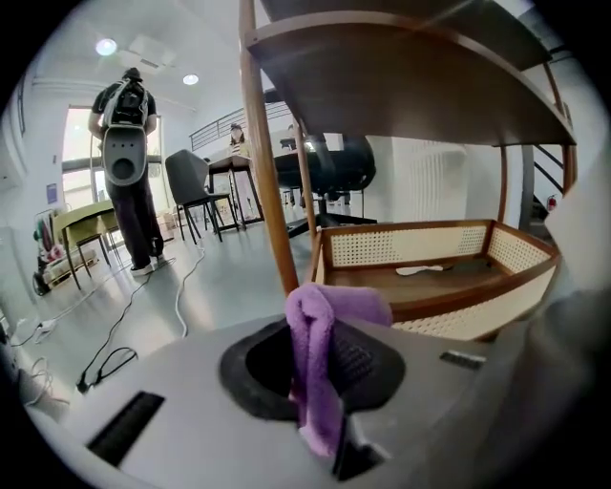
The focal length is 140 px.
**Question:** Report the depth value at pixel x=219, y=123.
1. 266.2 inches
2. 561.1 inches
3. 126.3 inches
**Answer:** 3

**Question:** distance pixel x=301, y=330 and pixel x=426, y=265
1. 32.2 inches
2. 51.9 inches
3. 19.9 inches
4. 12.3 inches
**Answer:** 3

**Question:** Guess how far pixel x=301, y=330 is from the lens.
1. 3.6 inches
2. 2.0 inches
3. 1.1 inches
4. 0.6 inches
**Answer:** 1

